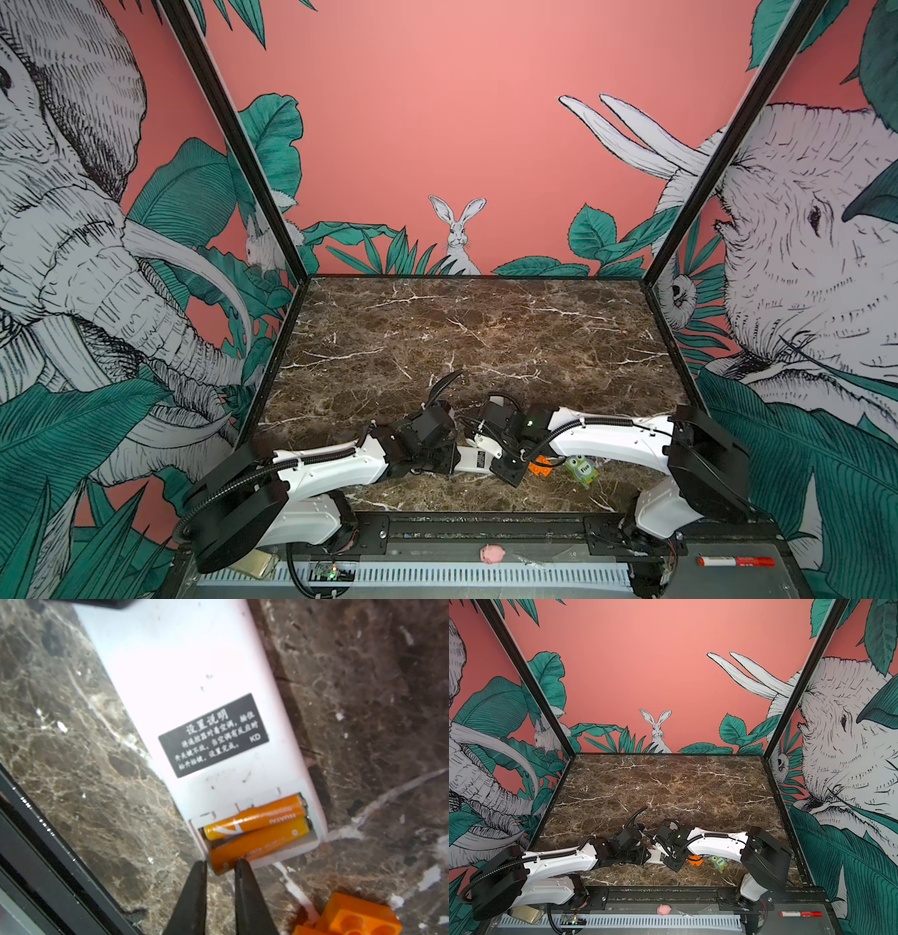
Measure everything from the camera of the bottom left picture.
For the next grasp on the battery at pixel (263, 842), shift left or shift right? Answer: right
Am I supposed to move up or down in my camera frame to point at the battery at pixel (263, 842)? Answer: up
